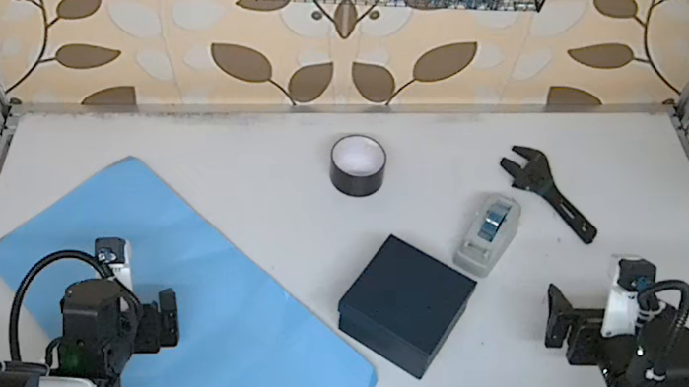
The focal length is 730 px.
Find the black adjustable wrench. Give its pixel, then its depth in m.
(535, 174), 1.127 m
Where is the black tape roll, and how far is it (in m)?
(357, 161), 1.145 m
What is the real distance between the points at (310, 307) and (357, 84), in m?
0.42
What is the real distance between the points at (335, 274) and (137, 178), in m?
0.36
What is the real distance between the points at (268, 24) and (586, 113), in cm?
56.4
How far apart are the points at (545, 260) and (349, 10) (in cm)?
47.2
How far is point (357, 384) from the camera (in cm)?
92.0
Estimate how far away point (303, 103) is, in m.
1.26
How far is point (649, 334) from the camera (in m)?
0.71
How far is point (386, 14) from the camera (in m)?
1.12
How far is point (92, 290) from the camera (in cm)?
76.0
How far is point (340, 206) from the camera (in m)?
1.10
